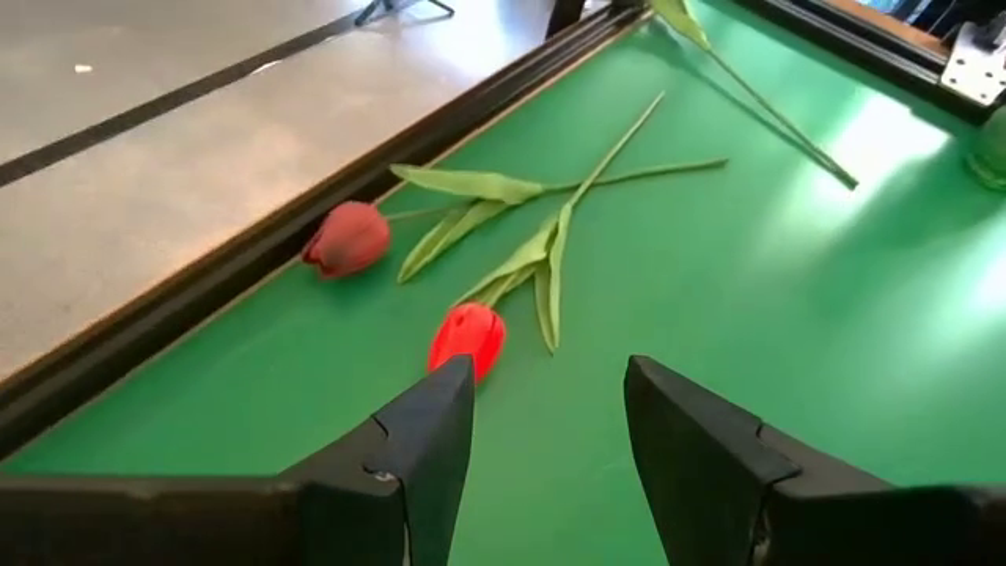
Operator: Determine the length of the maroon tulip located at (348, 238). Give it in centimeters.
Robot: About 4.6 centimetres.
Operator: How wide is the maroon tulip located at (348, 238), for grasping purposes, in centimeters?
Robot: About 3.3 centimetres.
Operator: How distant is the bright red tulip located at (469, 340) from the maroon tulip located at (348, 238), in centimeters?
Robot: About 8.3 centimetres.
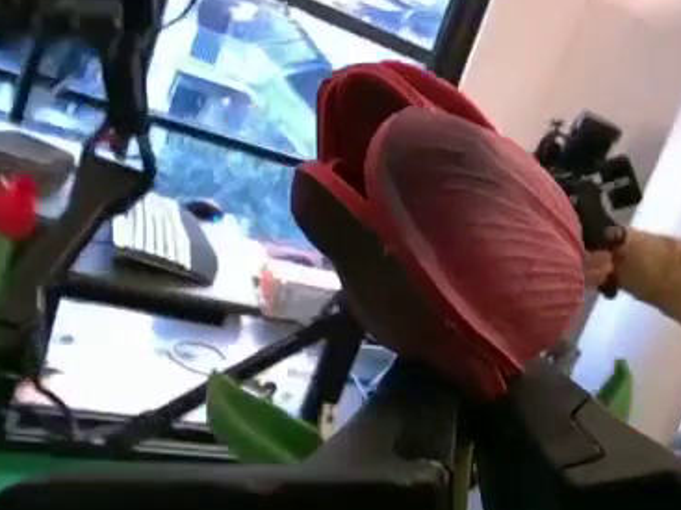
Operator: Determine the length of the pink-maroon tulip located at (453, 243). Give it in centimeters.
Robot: About 5.2 centimetres.
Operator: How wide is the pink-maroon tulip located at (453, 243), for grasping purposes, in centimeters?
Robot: About 3.5 centimetres.
